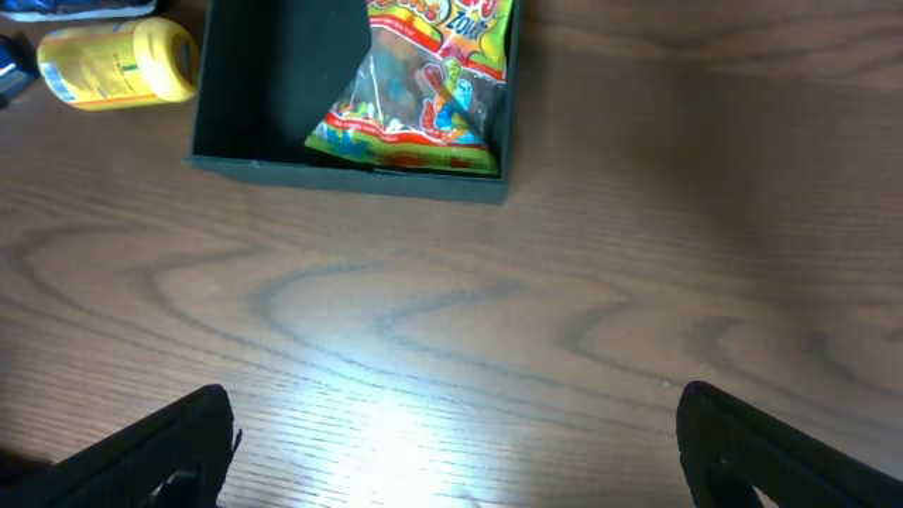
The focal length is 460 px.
Is the hand placed to the left of the Haribo packet located at (405, 120)? True or false?
False
In relation to the Haribo packet located at (405, 120), is the container located at (114, 65) right or left in the image?
Left
Would the fingertips go beyond being level with the Haribo packet located at (405, 120) if the gripper moved 17 cm the way it points? True or false?
False
